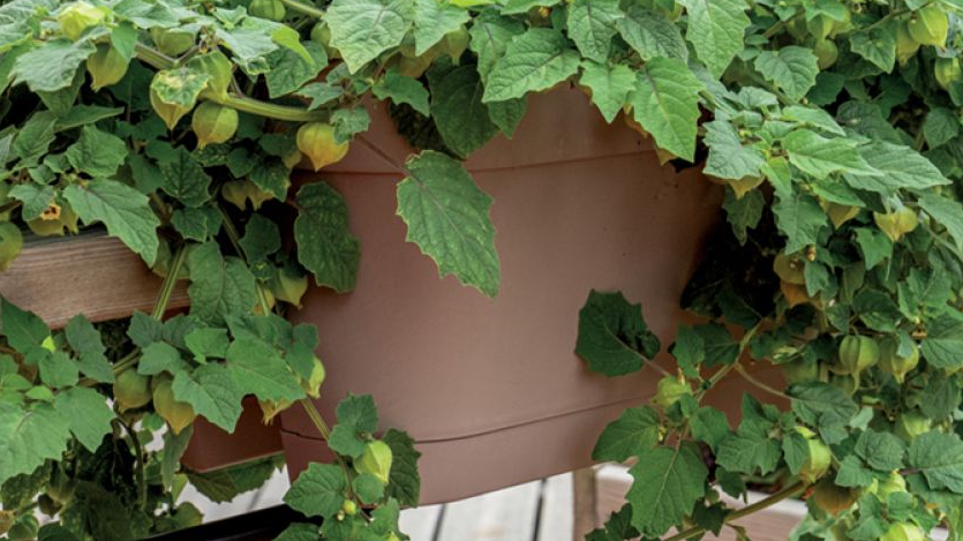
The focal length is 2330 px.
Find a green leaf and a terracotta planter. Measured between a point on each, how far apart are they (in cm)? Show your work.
Green leaf: at (450, 219), depth ~ 128.2 cm
Terracotta planter: at (529, 329), depth ~ 140.2 cm
Offset across the image ~ 8.6 cm
Depth offset = 140.2 - 128.2 = 12.0 cm
Straight-line distance = sqrt(offset across the image**2 + depth offset**2) = sqrt(8.6**2 + 12.0**2) = 14.8 cm
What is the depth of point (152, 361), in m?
1.27
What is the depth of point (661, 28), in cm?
130.1
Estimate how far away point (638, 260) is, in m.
1.44
